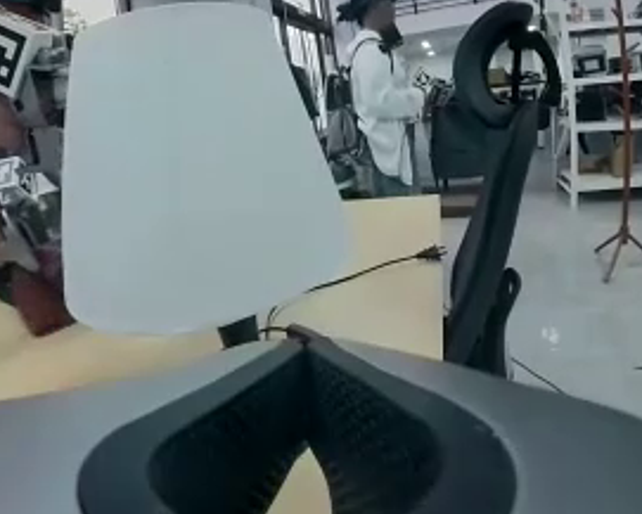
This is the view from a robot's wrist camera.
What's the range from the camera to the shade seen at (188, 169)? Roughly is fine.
16 cm.
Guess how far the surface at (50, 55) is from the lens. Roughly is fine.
24 cm.
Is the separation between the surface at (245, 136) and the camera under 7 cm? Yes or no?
No.
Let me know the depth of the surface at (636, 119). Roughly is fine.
224 cm.
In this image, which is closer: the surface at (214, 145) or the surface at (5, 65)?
The surface at (214, 145).
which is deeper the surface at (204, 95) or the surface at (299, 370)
The surface at (204, 95).
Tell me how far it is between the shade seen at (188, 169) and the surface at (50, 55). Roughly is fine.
24 cm.
